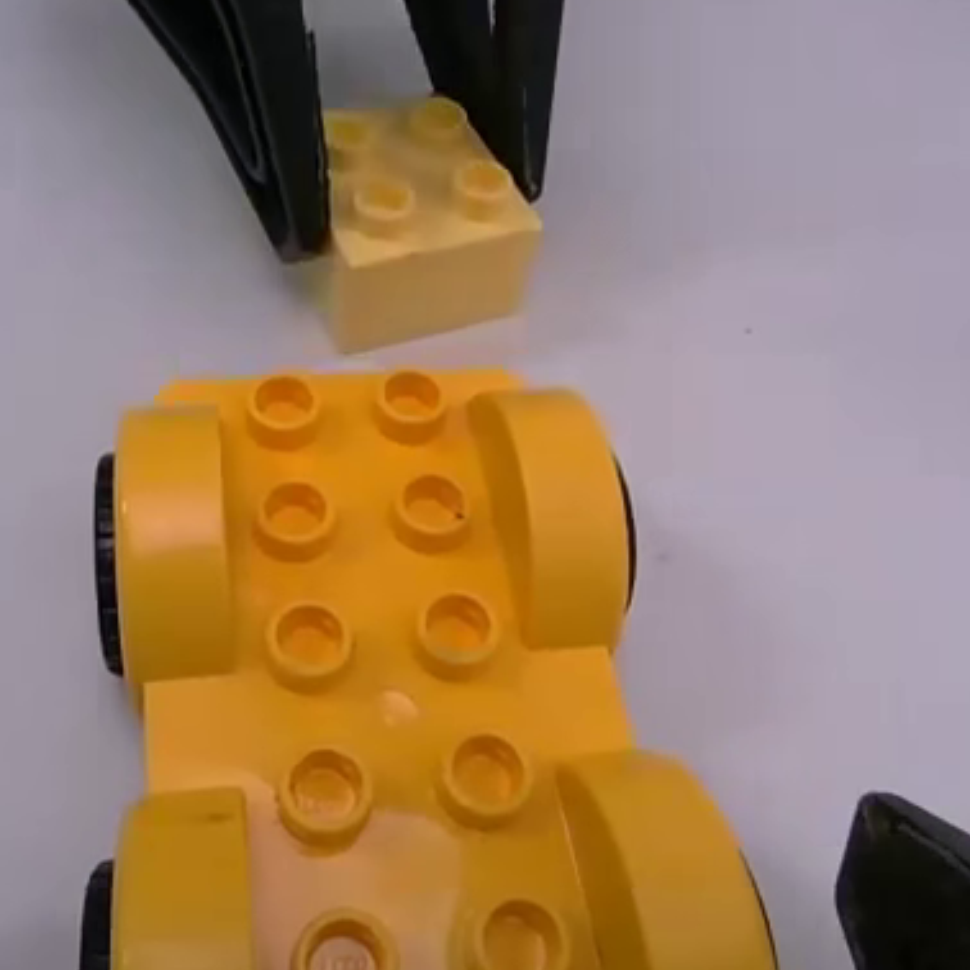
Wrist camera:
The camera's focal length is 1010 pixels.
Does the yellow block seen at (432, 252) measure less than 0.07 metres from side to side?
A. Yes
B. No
A
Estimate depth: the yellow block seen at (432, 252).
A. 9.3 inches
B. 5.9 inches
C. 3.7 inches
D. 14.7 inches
B
